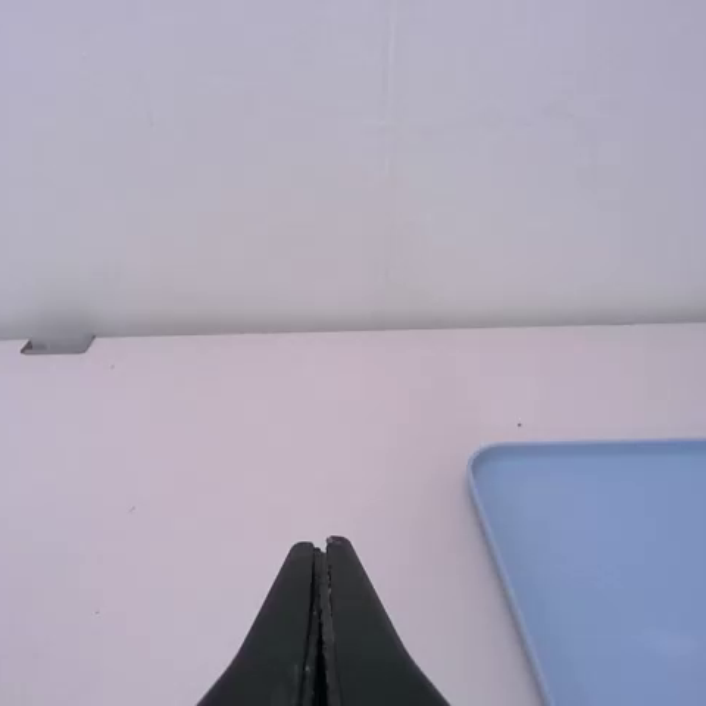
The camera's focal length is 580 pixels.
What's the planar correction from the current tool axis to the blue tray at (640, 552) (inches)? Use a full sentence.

The gripper should go 7.5 inches to the right and 7.0 inches down.

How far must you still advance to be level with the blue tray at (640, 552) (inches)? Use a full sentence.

In the gripper's forward direction, the gap from the tips to the blue tray at (640, 552) measures 7.3 inches.

